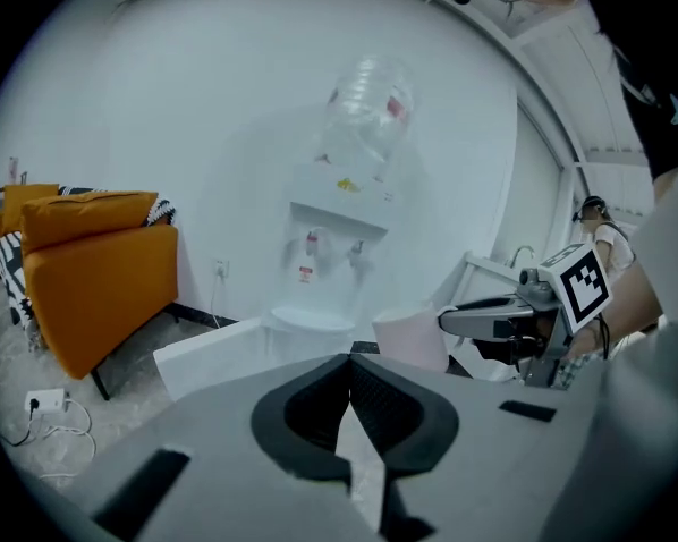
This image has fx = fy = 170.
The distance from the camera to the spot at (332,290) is 18.7in.
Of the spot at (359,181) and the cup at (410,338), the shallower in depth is the cup at (410,338).
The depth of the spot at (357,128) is 15.0in.
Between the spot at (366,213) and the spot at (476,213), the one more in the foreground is the spot at (366,213).
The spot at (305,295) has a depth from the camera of 18.5in.
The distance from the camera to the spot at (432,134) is 26.4in.
